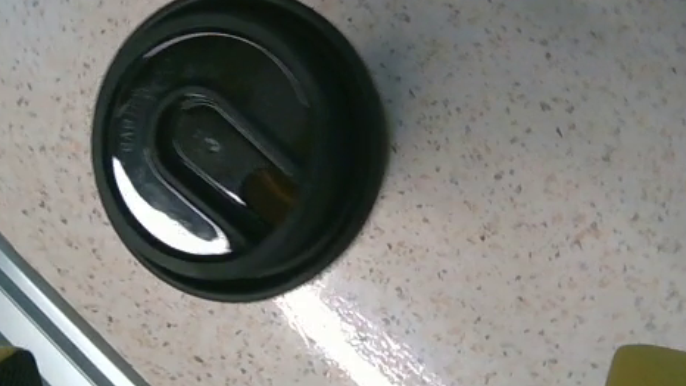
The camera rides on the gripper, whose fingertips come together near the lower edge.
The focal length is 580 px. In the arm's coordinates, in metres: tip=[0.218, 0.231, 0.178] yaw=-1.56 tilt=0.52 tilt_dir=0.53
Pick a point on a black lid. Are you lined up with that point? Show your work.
Black lid: pixel (240, 125)
Where the gripper would land: (421, 232)
Offset right in the image ≈ -0.035 m
Offset up in the image ≈ 0.043 m
Image right, in the arm's axes = (cos(yaw), sin(yaw)) = (cos(-1.56), sin(-1.56)) = (0.011, -1.000)
Image up, in the arm's axes = (-sin(yaw), cos(yaw)) = (1.000, 0.011)
Move = offset right × image right + offset up × image up = -0.035 × (0.011, -1.000) + 0.043 × (1.000, 0.011) = (0.043, 0.035) m
New position = tip + move = (0.218, 0.231) + (0.043, 0.035) = (0.261, 0.266) m
Distance to move = √(0.043² + 0.035²) = 0.055 m
Lined up (within 0.02 m)? 0.055 ≥ 0.02, so no
